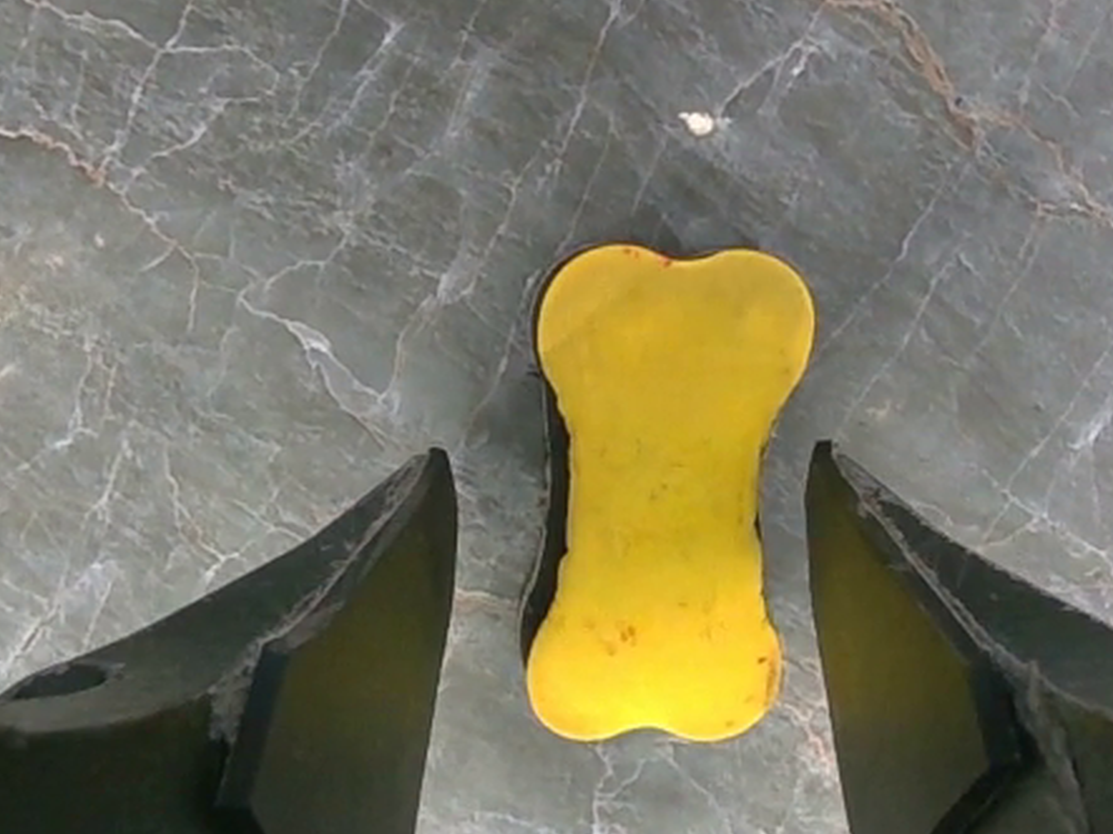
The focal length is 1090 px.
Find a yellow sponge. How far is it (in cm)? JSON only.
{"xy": [674, 337], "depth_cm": 14.7}
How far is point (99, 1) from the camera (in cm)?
14.6
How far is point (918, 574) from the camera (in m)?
0.100
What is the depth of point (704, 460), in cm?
15.1
